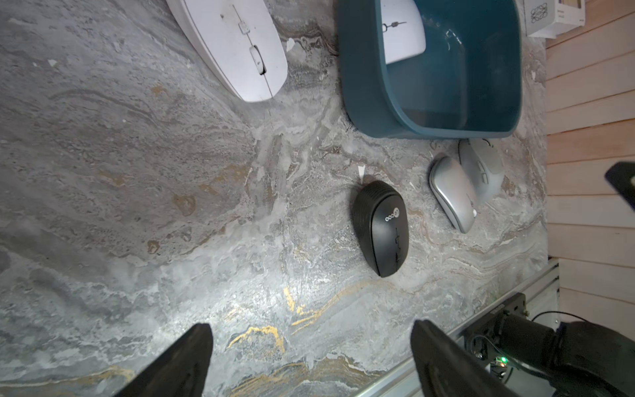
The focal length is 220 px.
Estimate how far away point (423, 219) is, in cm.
28.4
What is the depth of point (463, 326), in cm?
33.2
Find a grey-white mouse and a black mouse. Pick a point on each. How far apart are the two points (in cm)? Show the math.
Grey-white mouse: pixel (481, 163), depth: about 29.8 cm
Black mouse: pixel (380, 219), depth: about 21.1 cm
Difference across the image: about 17.6 cm
Depth difference = 29.8 - 21.1 = 8.7 cm
Distance = sqrt(difference across the image^2 + depth difference^2) = sqrt(17.6^2 + 8.7^2) = 19.6 cm
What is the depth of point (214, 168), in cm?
16.7
